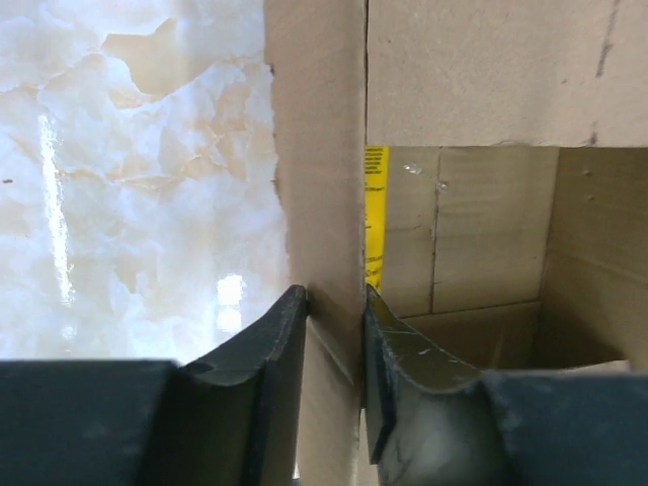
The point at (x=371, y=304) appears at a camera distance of 0.12 m.
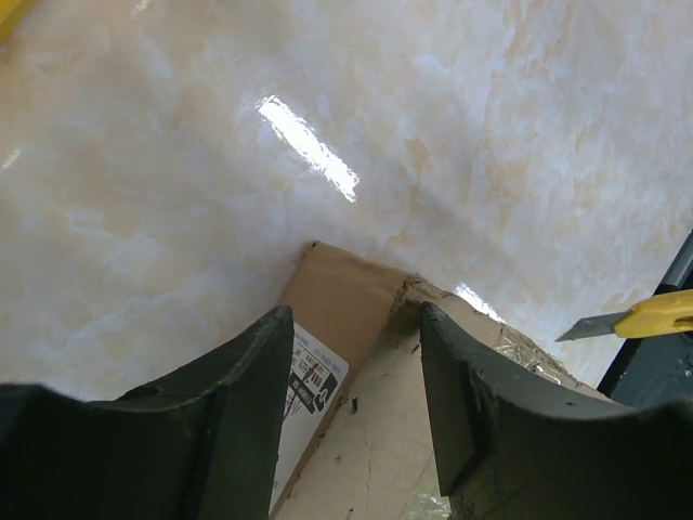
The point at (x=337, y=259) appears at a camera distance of 0.20 m.
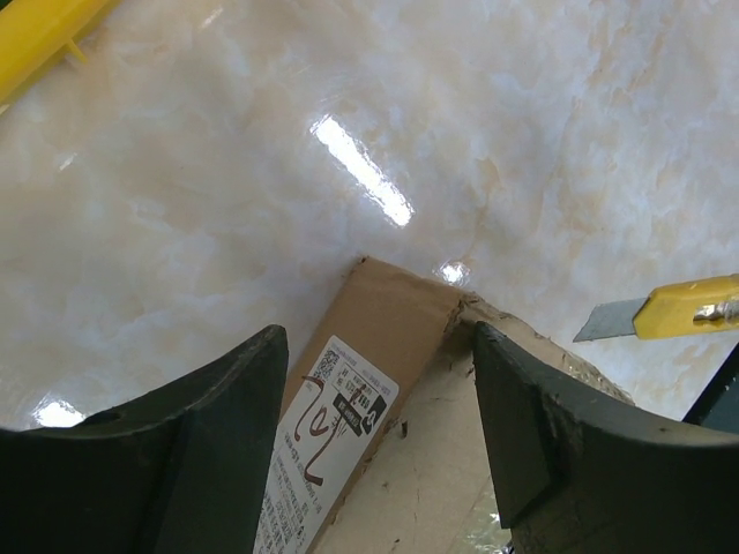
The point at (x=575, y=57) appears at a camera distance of 0.28 m.
